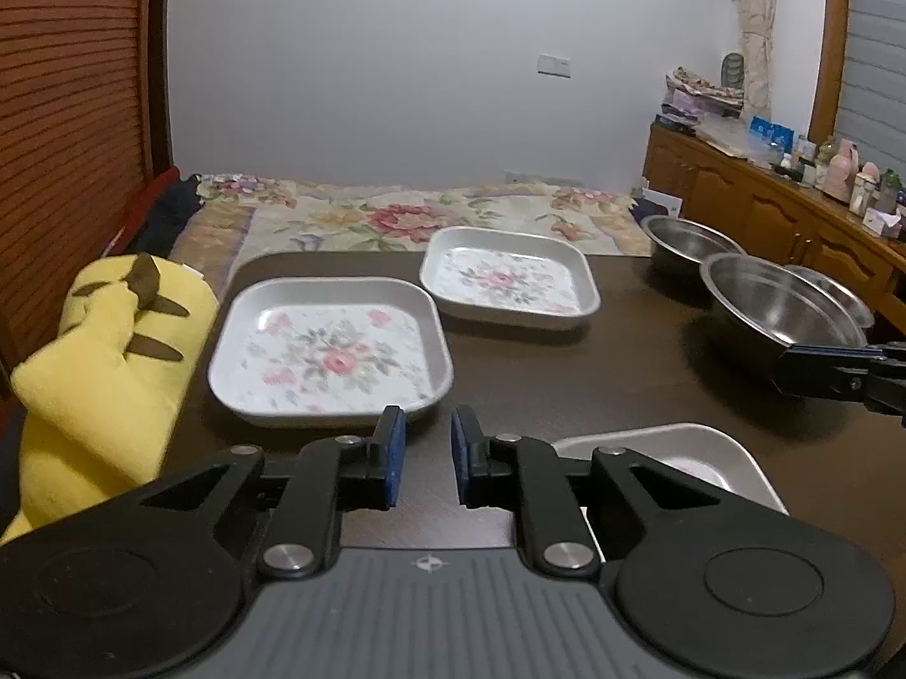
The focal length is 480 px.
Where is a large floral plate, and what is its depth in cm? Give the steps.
Pixel: (306, 350)
Edges: (214, 353), (447, 350)
Size in the image = sqrt((447 - 214)^2 + (353 - 350)^2) = 233 px
True size ≈ 14.9 cm
Distance = focal length * true size / size in the image = 480 * 14.9 / 233 = 30.7 cm
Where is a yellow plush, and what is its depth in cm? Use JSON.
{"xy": [100, 404], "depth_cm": 32.8}
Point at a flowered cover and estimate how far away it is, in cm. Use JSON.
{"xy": [249, 217], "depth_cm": 112.1}
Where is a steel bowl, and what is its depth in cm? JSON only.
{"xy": [766, 309], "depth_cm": 37.6}
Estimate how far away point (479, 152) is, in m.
2.140
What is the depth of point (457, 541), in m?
0.204
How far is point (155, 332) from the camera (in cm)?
46.6
